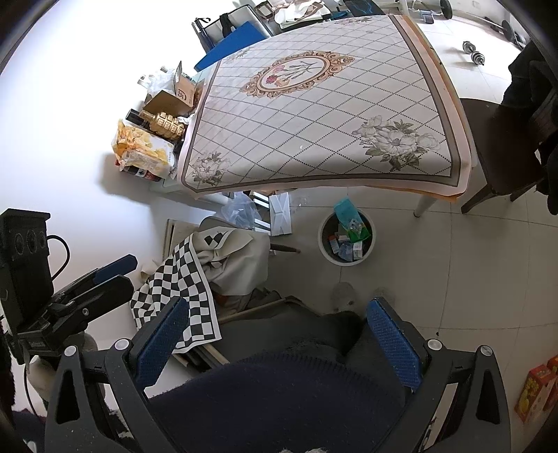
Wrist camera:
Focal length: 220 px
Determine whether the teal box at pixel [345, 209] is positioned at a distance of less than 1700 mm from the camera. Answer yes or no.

Yes.

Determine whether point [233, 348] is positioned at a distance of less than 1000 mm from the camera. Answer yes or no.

Yes.

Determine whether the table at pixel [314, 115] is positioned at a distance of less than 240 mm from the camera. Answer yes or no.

No.

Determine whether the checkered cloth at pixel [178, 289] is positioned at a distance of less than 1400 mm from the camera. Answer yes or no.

Yes.

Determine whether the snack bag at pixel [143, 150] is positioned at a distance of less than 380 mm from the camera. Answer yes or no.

No.

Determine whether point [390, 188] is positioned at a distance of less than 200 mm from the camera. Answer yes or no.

No.

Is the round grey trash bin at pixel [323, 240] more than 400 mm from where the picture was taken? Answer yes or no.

Yes.

